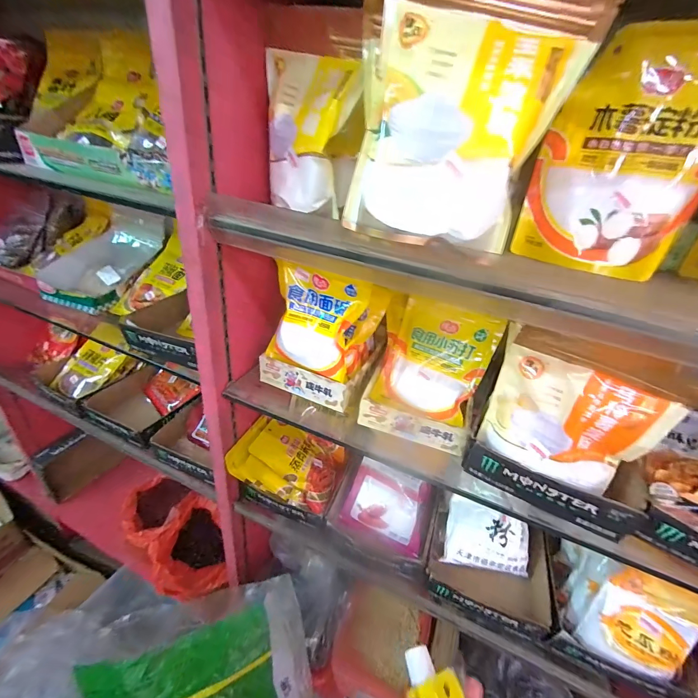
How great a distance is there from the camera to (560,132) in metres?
0.340

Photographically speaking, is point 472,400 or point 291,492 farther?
point 291,492

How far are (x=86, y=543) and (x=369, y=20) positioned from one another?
1492 millimetres

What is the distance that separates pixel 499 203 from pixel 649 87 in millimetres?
182

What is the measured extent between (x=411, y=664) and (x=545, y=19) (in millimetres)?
490

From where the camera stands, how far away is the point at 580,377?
1.141ft

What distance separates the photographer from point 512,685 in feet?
2.170

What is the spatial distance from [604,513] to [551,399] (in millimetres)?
126

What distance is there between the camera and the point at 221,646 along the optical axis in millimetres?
593

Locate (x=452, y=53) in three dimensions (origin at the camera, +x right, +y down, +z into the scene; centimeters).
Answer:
(7.4, -21.0, 24.4)

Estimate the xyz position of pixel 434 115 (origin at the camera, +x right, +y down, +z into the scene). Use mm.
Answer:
(63, -172, 253)

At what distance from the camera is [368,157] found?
28.5cm

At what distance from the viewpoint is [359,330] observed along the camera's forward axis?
1.610ft

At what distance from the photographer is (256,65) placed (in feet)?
1.235

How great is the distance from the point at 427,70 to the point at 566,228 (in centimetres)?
21.3

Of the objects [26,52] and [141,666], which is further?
[26,52]

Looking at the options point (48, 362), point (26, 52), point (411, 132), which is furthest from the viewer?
point (48, 362)

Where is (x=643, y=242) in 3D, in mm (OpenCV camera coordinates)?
(282, -102, 327)

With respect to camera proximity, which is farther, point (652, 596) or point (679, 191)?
point (652, 596)

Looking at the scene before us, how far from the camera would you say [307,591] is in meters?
0.782

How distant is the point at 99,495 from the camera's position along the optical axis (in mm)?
1108

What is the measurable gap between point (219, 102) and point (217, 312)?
232 mm

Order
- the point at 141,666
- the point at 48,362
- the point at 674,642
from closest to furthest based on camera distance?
1. the point at 674,642
2. the point at 141,666
3. the point at 48,362
